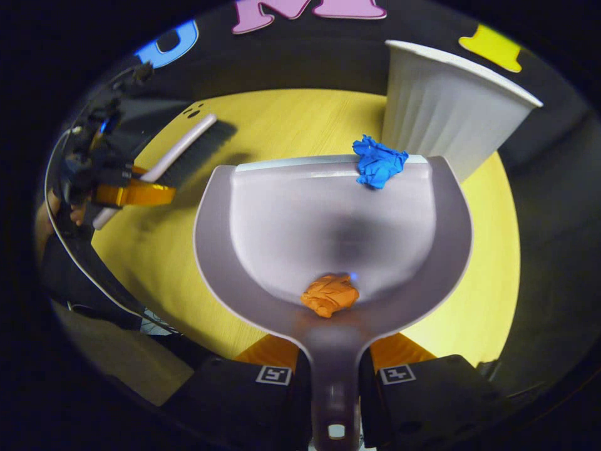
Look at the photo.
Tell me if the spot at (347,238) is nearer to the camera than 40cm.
Yes.
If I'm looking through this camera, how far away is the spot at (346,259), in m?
Around 0.147m.
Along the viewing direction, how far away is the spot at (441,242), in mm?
Around 125mm.
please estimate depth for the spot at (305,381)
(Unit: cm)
Around 6.2cm.
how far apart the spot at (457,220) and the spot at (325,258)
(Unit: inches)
Around 4.3in.
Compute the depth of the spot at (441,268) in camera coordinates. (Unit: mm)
Around 110mm.
